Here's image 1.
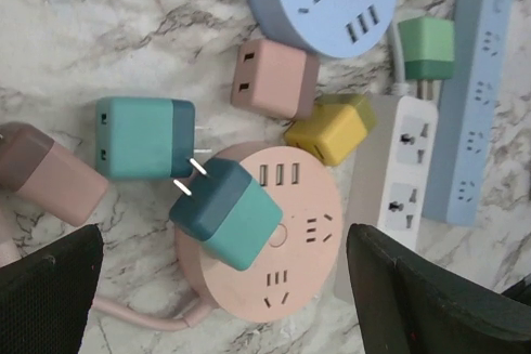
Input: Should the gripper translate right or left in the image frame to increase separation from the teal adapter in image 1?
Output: right
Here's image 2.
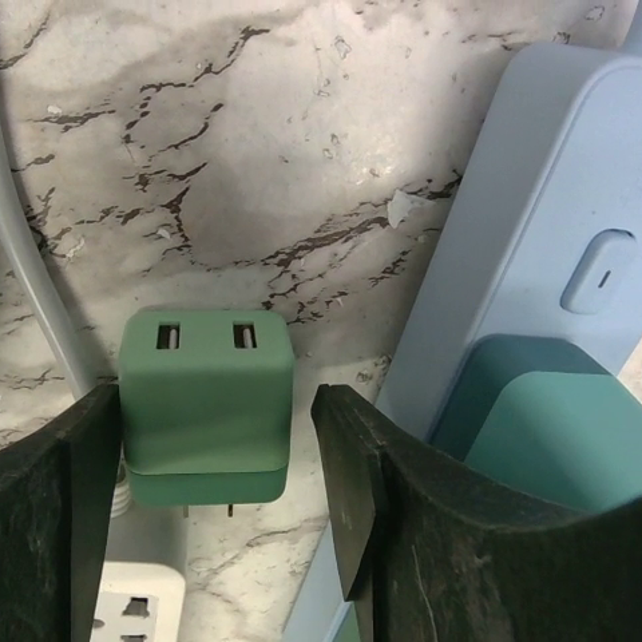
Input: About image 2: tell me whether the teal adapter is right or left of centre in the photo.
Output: left
